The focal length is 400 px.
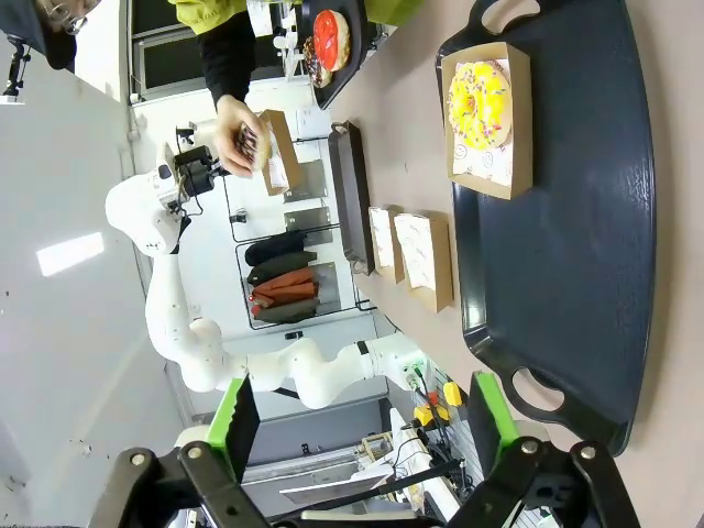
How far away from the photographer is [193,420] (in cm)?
464.9

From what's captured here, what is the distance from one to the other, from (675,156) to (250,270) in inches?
176.21

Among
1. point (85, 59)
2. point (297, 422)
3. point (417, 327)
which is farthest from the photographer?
point (297, 422)

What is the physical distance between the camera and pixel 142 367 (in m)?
3.490

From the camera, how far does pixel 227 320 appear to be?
4532 mm

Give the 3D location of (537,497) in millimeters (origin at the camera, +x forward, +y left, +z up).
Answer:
(85, -48, -59)

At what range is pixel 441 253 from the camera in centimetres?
57.3

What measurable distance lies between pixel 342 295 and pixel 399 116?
162.40 inches

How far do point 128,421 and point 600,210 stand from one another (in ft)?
11.823

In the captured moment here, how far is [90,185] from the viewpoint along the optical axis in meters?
2.802

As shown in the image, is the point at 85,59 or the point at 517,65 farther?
the point at 85,59

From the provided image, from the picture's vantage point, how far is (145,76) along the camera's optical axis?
3676 millimetres

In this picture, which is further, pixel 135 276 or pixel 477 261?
pixel 135 276

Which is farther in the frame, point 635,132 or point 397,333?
point 397,333

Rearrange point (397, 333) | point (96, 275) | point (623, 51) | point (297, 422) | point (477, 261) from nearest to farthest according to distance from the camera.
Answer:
point (623, 51) → point (477, 261) → point (397, 333) → point (96, 275) → point (297, 422)

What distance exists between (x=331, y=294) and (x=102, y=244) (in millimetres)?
2629

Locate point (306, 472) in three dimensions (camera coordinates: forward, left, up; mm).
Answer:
(4626, 605, -2551)

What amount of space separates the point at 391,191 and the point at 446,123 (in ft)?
1.154

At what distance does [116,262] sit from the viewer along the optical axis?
3.246m

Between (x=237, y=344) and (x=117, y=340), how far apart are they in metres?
1.746

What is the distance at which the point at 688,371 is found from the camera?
0.673 ft

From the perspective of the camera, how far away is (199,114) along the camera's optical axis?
3.940 meters

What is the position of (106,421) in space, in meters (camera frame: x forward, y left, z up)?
(2.485, 1.893, -1.142)
